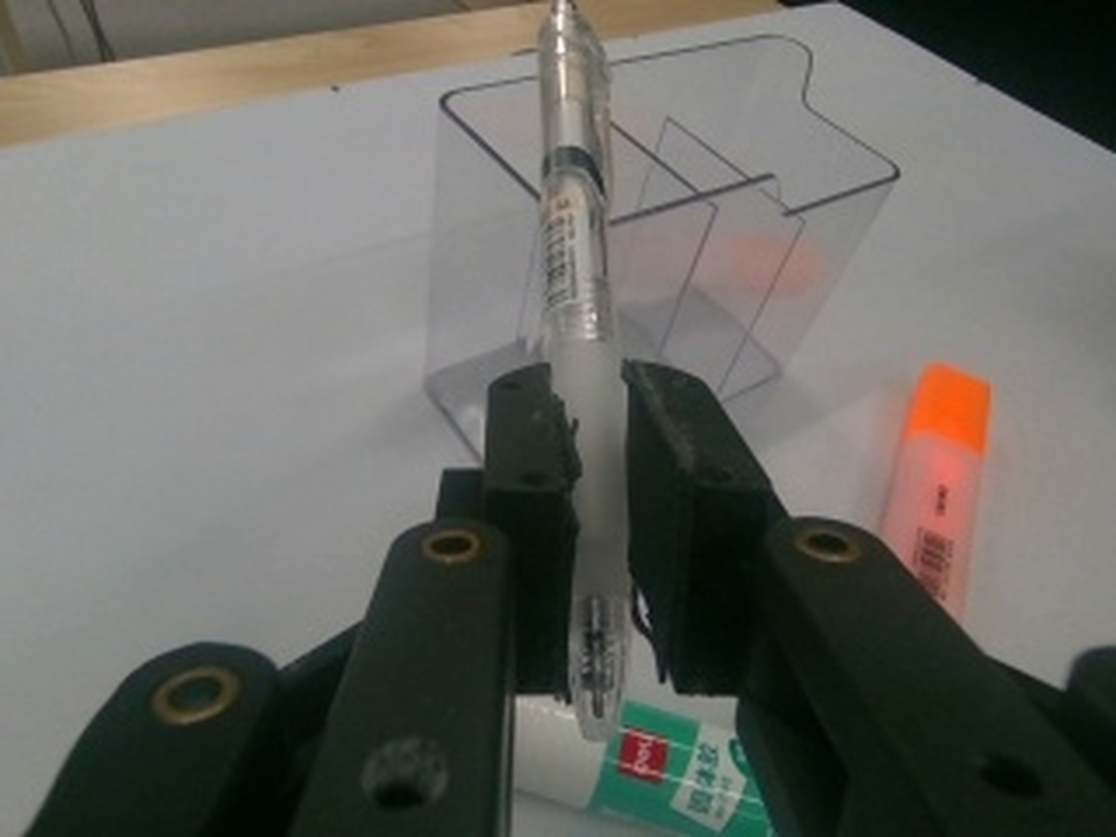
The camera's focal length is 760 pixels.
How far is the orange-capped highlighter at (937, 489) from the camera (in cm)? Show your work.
True size: about 2.4 cm
Endpoints: (893, 484), (973, 494)
Size in the image = sqrt((973 - 893)^2 + (494 - 484)^2) = 81 px
Distance from the camera = focal length * true size / size in the image = 760 * 2.4 / 81 = 22.5 cm
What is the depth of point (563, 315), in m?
0.114
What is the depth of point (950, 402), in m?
0.264
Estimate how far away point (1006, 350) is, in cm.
31.4
